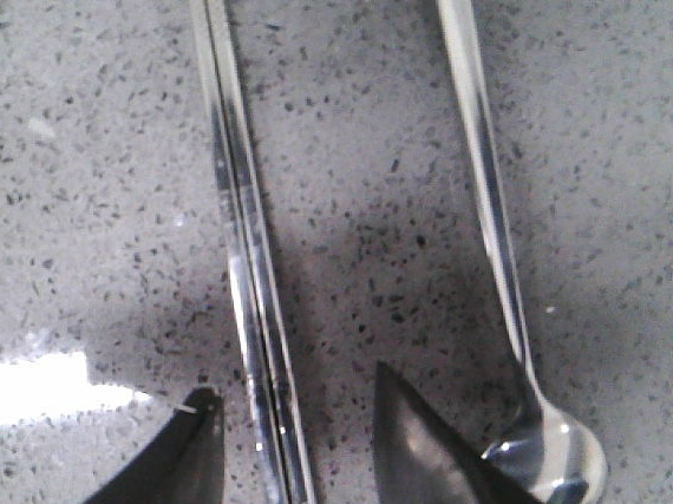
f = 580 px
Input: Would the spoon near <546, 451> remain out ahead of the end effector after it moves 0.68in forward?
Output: Yes.
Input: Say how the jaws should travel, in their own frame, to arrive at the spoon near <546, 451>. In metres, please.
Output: 0.063m to the right, 0.027m down and 0.029m forward.
